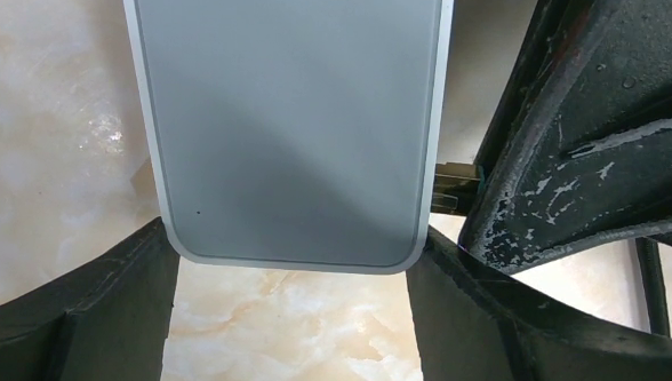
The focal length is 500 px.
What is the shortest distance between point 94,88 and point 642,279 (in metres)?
0.211

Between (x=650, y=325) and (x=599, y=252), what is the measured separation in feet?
0.163

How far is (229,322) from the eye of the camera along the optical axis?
176 millimetres

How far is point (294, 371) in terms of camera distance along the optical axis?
192 mm

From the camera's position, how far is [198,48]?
4.26 inches

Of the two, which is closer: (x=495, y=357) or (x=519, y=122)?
(x=495, y=357)

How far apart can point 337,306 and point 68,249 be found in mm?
94

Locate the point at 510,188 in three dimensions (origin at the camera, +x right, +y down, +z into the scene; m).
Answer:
(0.039, -0.001, 0.116)

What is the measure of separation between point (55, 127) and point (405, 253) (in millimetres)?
103

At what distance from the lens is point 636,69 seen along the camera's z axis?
0.321 ft

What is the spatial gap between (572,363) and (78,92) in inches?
5.12

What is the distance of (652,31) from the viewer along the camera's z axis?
93 millimetres

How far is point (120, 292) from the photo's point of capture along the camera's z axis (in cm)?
9.6

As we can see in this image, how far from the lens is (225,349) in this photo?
0.592 feet

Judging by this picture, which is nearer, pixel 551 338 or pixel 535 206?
pixel 551 338

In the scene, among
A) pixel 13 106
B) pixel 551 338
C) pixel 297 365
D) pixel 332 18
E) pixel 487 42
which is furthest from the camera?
pixel 297 365

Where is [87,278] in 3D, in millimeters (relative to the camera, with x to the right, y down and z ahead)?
(-49, 17, 93)

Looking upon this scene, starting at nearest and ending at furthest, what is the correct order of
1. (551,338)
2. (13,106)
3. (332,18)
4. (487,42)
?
1. (551,338)
2. (332,18)
3. (13,106)
4. (487,42)

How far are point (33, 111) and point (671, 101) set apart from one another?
0.153m

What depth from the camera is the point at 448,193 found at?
131 mm

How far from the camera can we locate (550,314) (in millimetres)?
85

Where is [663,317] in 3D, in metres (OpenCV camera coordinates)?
(0.131, 0.051, 0.212)

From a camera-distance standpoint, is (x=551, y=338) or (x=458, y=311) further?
(x=458, y=311)
